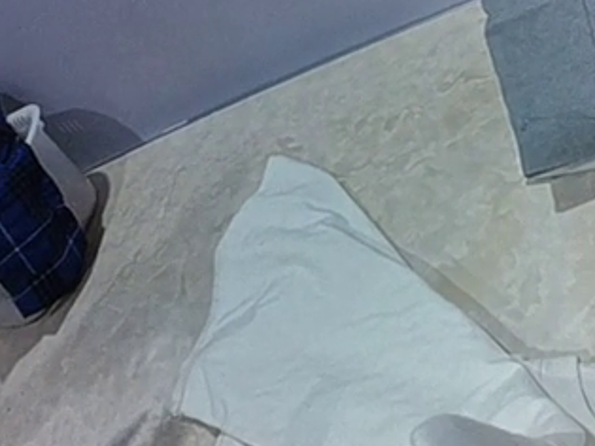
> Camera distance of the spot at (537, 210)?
approx. 43.7 centimetres
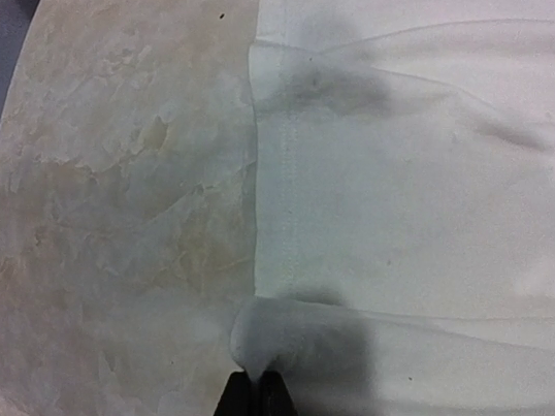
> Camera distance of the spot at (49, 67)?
approx. 22.8 centimetres
